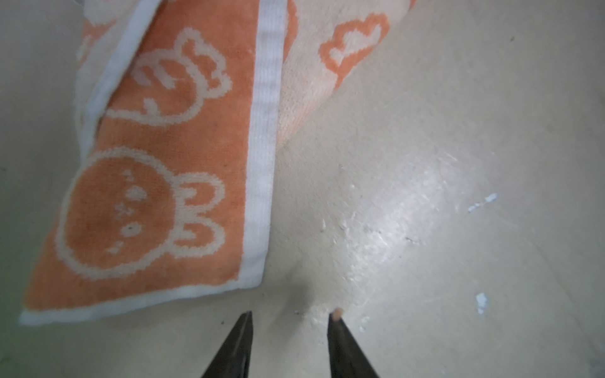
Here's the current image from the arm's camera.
<question>Relative move from jaws to the orange towel near (187, 68)? Give it in inches. Just the number. Positive means right and up and forward.</question>
<answer>[-1.9, +3.5, +2.0]</answer>
